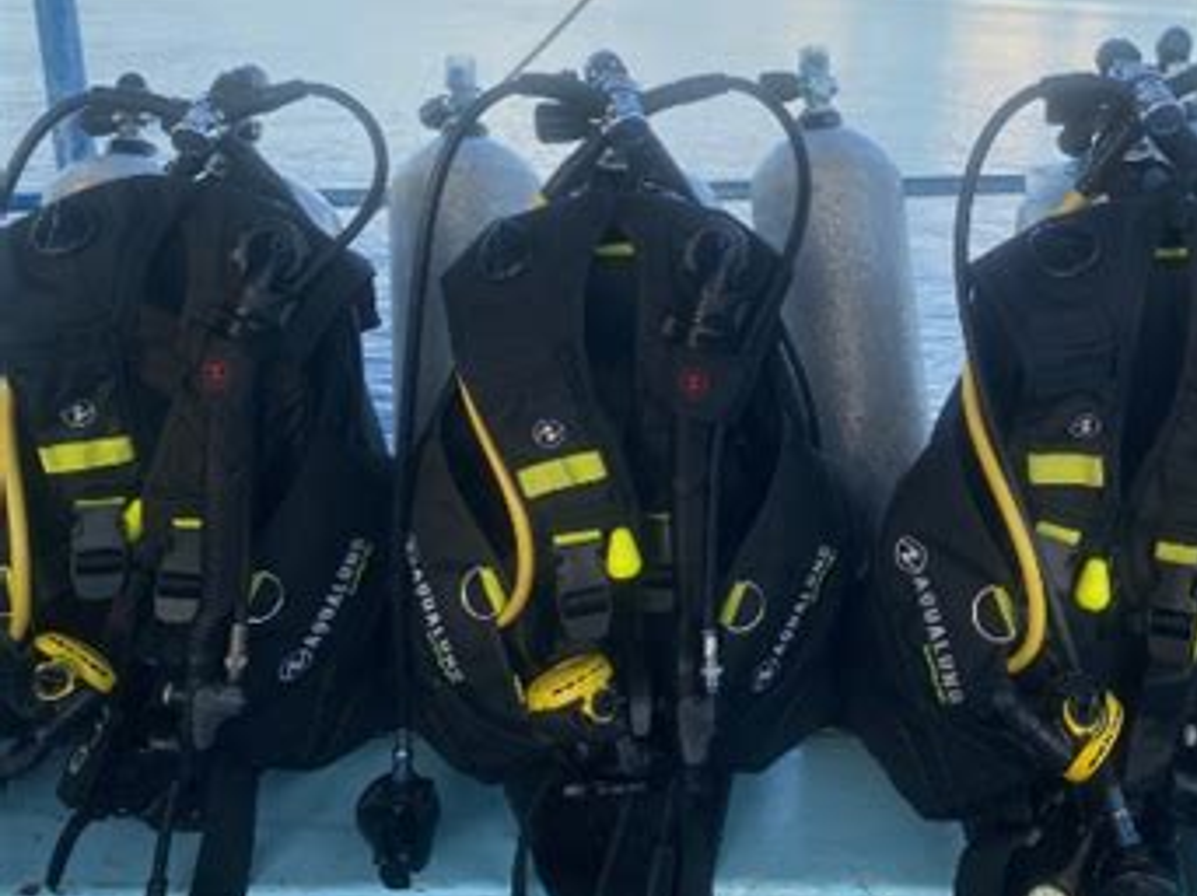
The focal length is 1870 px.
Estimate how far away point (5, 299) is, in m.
1.800
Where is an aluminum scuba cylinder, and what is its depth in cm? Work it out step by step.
Location: (852, 295)
Endpoints: (810, 47), (880, 516)
Span in the image = √((880 − 810)² + (516 − 47)²) = 474 px
Physical span ≈ 57.5 cm
Depth = focal length × physical span / span in the image = 1870 × 57.5 / 474 = 226.8 cm
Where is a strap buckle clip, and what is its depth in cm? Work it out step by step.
Location: (96, 551)
Endpoints: (96, 600), (99, 502)
Span in the image = √((99 − 96)² + (600 − 502)²) = 98 px
Physical span ≈ 9.6 cm
Depth = focal length × physical span / span in the image = 1870 × 9.6 / 98 = 183.2 cm
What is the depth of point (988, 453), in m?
1.807
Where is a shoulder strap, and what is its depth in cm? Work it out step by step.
Location: (547, 397)
Endpoints: (516, 218), (593, 642)
Span in the image = √((593 − 516)² + (642 − 218)²) = 431 px
Physical span ≈ 41.8 cm
Depth = focal length × physical span / span in the image = 1870 × 41.8 / 431 = 181.4 cm
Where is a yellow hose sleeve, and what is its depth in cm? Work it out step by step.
Location: (1013, 530)
Endpoints: (967, 369), (1034, 659)
Span in the image = √((1034 − 967)² + (659 − 369)²) = 298 px
Physical span ≈ 28.4 cm
Depth = focal length × physical span / span in the image = 1870 × 28.4 / 298 = 178.2 cm
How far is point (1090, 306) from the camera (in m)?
1.821
